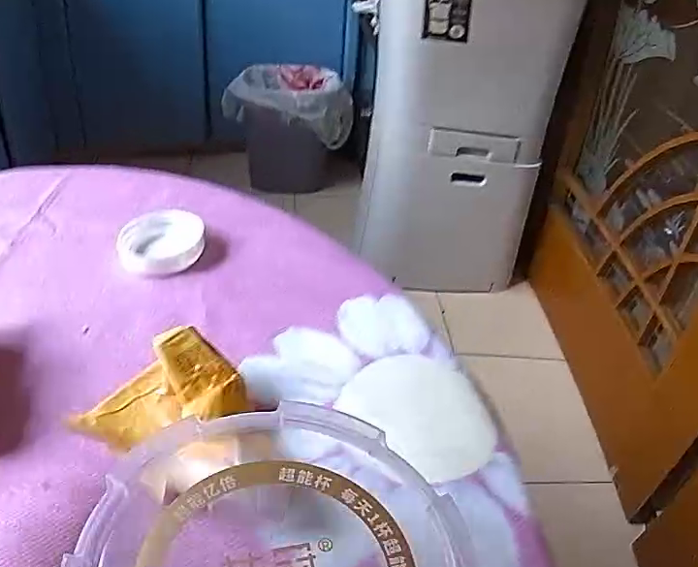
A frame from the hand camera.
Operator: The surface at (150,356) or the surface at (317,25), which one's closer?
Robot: The surface at (150,356).
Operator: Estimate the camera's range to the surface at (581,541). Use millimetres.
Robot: 826 mm.
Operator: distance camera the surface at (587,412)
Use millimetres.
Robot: 1050 mm.
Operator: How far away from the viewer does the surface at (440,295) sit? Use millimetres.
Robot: 1281 mm.
